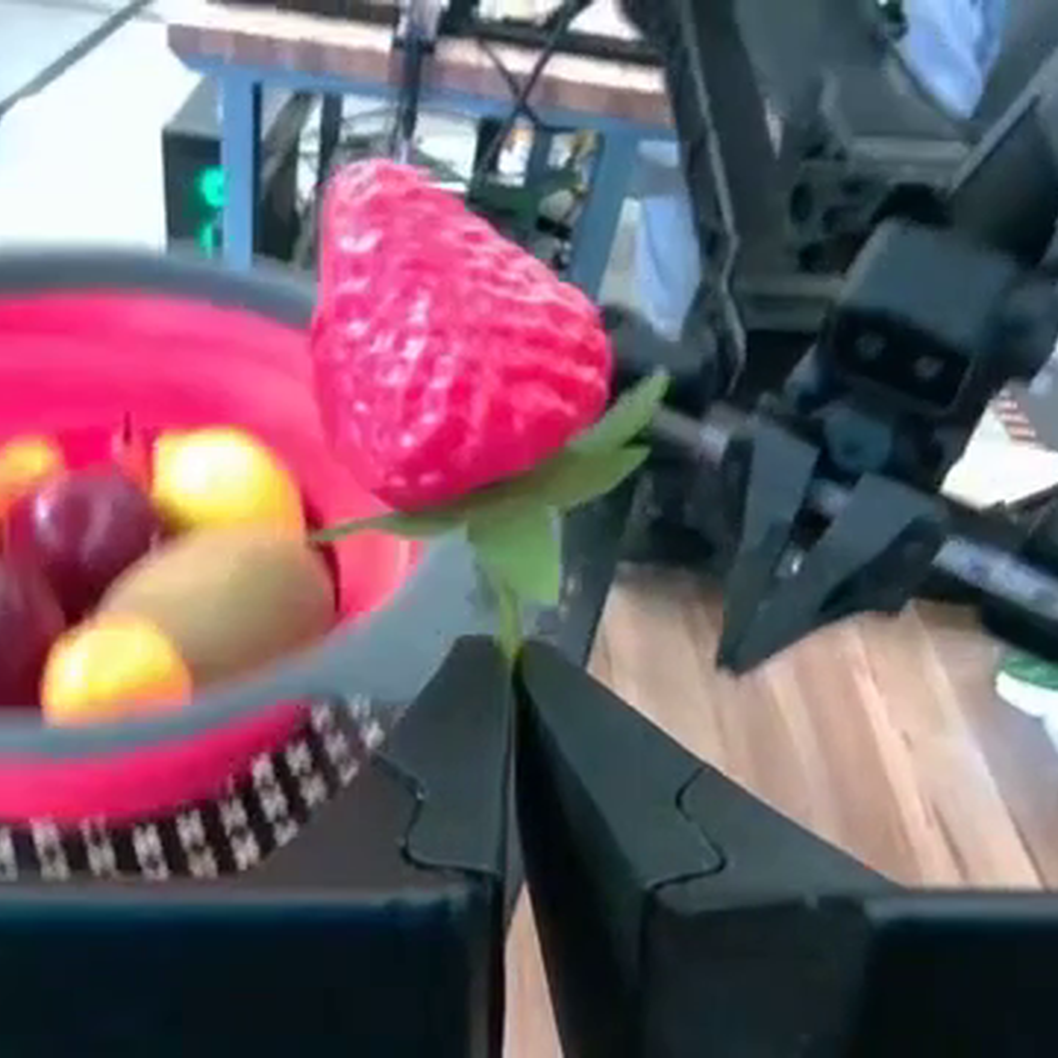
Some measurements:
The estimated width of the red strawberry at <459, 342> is 3.2 cm.
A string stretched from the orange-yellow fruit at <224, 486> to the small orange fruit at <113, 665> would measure 9.2 cm.
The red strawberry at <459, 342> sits 9.5 cm from the camera.
